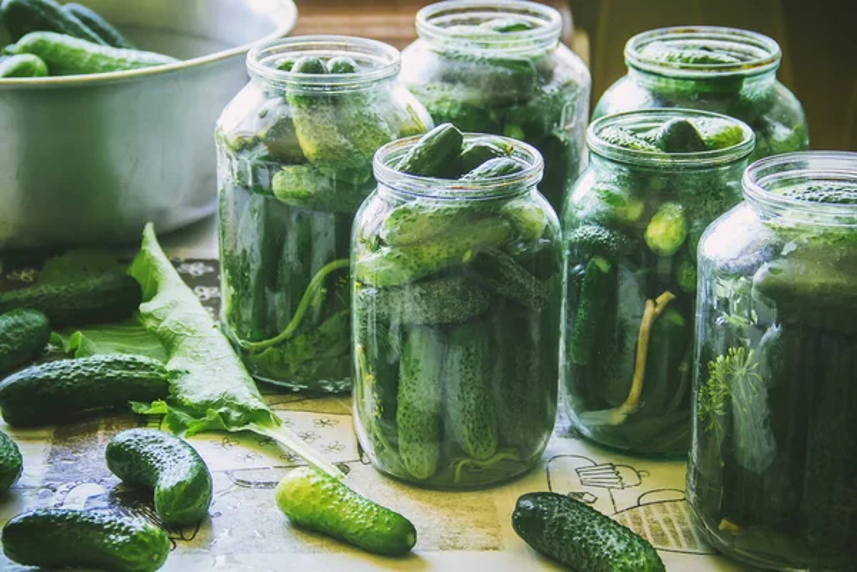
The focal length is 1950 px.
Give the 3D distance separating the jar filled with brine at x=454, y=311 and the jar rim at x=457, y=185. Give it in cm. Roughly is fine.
6 cm

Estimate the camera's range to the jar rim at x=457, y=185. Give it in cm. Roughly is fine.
98 cm

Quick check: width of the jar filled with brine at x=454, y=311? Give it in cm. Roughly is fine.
10 cm

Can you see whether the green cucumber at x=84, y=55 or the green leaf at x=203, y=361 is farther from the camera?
the green cucumber

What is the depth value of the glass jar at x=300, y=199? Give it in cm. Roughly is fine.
108 cm

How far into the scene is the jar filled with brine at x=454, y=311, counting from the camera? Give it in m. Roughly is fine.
0.99 m

